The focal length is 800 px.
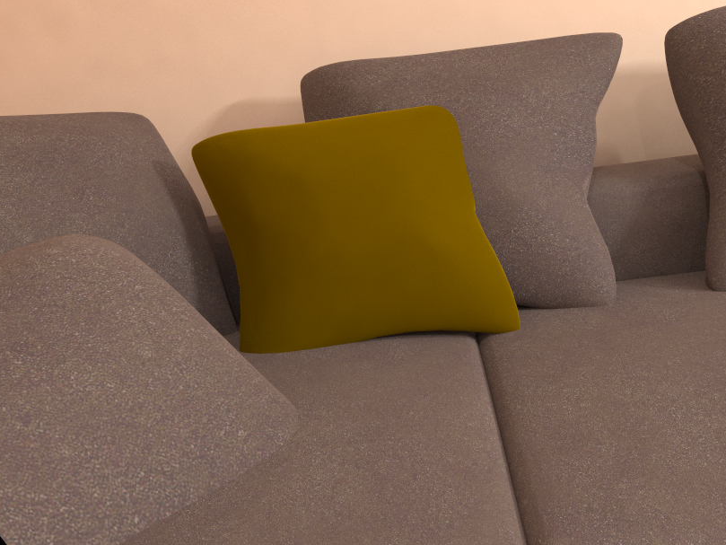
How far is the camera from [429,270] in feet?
4.98

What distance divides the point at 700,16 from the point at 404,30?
76cm

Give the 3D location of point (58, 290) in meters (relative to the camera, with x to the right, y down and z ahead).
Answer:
(-0.42, 0.02, 1.12)

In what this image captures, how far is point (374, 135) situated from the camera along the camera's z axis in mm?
1617

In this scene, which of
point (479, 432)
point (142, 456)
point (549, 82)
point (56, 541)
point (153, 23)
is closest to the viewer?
point (56, 541)

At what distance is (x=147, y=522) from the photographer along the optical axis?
3.25ft

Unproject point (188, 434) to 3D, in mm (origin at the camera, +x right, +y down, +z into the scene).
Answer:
(-230, 213, 1062)

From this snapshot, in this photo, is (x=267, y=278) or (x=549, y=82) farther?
(x=549, y=82)

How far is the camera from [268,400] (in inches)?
47.2

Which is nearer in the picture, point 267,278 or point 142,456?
point 142,456

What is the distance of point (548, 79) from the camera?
1.72 metres

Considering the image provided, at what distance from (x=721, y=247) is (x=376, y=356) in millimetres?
735

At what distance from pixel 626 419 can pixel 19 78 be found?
6.09 feet

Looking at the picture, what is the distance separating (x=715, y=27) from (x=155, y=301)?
1.25 metres

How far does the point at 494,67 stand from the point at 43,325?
112cm

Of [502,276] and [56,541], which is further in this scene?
[502,276]

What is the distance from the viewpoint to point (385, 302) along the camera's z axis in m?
1.52

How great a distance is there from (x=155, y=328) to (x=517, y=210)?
31.5 inches

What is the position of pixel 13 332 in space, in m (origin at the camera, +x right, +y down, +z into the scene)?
(-0.45, 0.08, 1.05)

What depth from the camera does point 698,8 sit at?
206 centimetres

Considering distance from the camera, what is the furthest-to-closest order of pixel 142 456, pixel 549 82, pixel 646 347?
pixel 549 82 → pixel 646 347 → pixel 142 456

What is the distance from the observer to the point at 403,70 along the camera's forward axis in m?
1.81

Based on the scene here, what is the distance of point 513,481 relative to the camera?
1.07 metres
